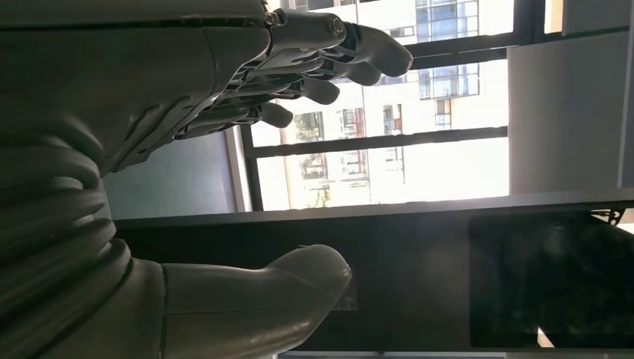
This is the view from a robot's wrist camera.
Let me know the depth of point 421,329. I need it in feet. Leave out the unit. 1.0
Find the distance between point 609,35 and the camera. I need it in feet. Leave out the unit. 4.4
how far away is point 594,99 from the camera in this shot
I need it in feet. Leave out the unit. 4.5
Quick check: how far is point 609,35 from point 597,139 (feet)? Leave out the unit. 1.4
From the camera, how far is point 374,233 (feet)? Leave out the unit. 0.9
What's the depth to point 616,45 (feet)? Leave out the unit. 4.4
